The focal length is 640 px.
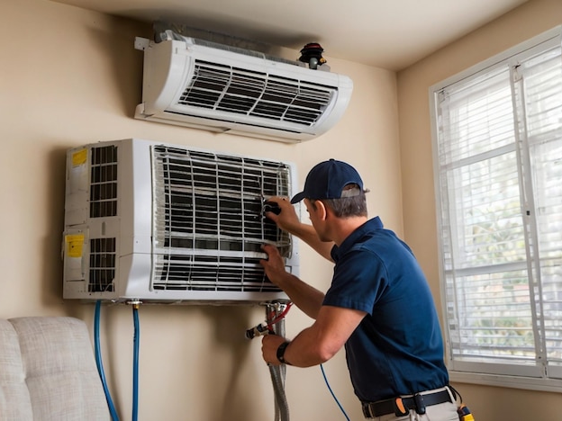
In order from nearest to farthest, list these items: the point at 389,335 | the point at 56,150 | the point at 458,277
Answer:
the point at 389,335 < the point at 56,150 < the point at 458,277

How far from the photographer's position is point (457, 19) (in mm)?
2668

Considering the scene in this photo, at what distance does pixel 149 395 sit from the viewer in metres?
2.34

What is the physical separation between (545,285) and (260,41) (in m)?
1.54

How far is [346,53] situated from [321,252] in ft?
3.34

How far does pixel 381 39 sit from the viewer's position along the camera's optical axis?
9.30ft

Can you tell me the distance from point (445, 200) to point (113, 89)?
151cm

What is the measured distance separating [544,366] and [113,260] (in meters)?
1.60

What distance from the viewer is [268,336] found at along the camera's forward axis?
7.36 ft

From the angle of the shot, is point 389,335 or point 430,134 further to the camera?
point 430,134

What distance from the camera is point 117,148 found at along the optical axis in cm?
218

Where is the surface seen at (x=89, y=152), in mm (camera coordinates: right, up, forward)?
(-665, 202, 2211)

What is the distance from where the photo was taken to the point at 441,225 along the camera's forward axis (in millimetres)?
2865

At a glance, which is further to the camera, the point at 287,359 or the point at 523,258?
the point at 523,258

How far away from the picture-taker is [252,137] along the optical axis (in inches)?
108

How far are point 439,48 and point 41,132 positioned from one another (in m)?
1.80

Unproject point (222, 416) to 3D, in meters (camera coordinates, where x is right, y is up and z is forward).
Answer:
(-0.22, -0.80, 2.46)

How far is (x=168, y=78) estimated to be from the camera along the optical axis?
2.28 metres

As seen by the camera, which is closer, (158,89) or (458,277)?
(158,89)

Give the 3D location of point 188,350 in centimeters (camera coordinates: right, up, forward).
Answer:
(-35, -54, 244)

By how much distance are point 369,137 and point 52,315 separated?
166cm

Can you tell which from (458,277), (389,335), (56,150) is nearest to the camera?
(389,335)

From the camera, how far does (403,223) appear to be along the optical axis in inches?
121
